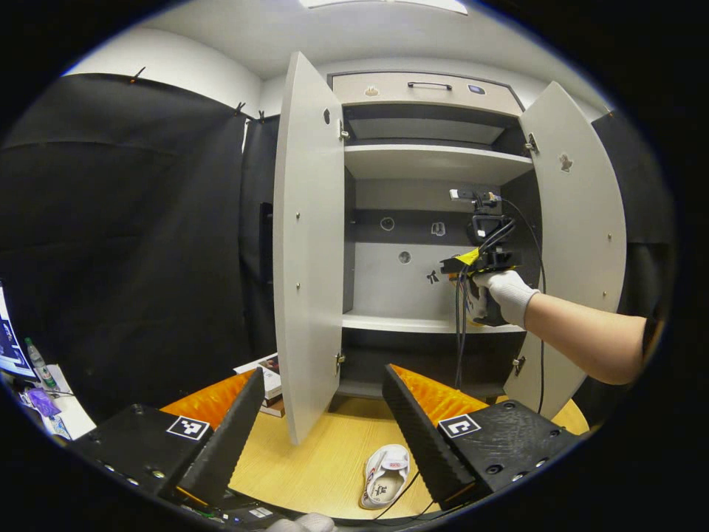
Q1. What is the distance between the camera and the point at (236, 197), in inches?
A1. The depth is 37.0 inches.

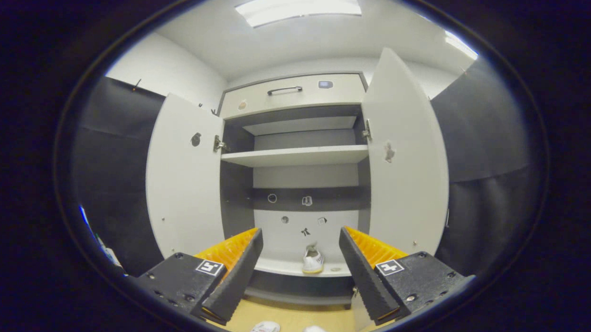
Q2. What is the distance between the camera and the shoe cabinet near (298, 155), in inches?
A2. The depth is 17.2 inches.

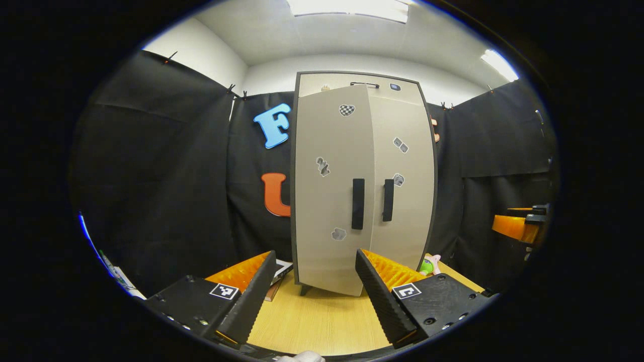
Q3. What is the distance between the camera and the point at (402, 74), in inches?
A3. The depth is 47.7 inches.

